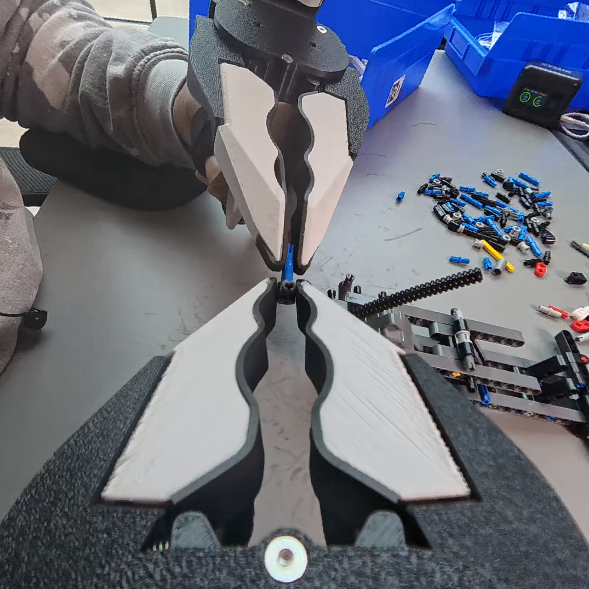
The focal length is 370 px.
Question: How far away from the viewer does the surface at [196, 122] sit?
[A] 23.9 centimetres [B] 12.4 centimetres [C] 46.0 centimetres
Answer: A

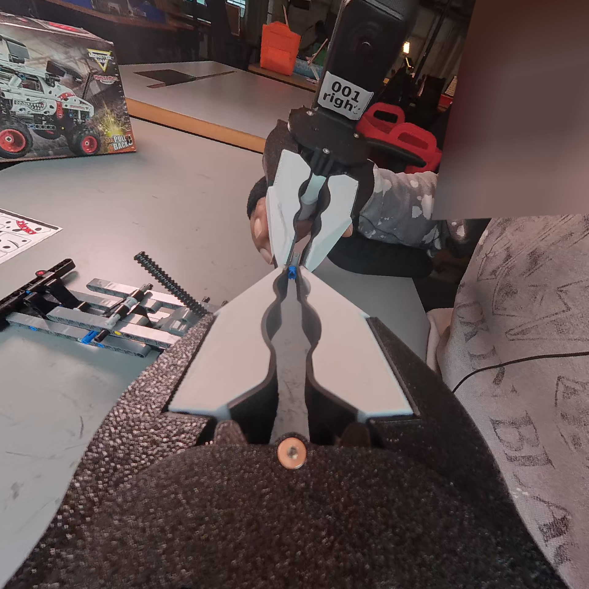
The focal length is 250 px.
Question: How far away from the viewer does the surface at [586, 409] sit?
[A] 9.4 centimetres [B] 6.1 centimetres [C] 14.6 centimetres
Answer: C

